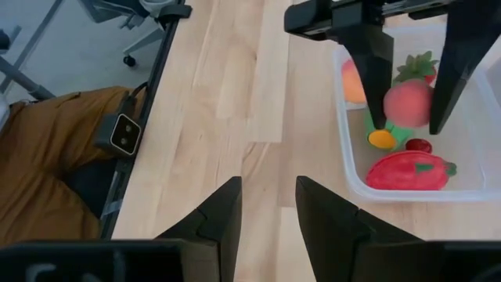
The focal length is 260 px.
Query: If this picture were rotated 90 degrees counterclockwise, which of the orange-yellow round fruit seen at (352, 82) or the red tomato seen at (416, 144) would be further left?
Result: the orange-yellow round fruit
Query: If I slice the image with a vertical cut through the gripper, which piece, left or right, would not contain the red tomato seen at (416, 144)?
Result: left
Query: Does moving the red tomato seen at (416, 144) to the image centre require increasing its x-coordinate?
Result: no
